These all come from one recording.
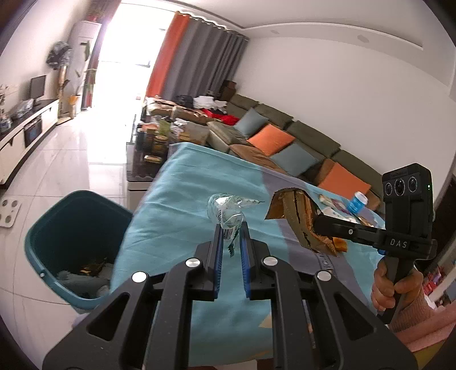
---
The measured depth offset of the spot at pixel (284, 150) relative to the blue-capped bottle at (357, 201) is 1344 millimeters.
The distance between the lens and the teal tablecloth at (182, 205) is 268 millimeters.
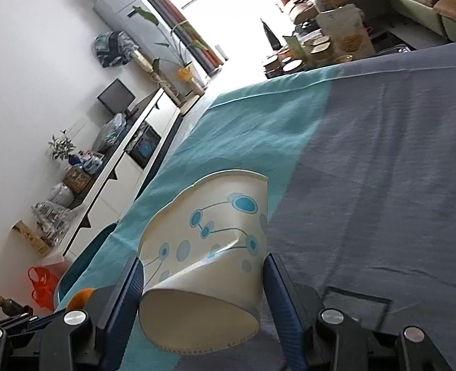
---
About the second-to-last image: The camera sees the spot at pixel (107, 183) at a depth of 1254 millimeters.
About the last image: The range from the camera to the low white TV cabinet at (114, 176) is 2105 millimeters.
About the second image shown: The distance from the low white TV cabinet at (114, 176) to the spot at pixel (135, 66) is 1842 millimeters.
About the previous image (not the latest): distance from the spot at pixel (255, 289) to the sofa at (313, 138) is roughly 2072 millimeters
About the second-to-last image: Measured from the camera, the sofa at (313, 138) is 1823 millimeters away.
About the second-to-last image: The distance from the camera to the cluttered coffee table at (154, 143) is 1028 millimeters.
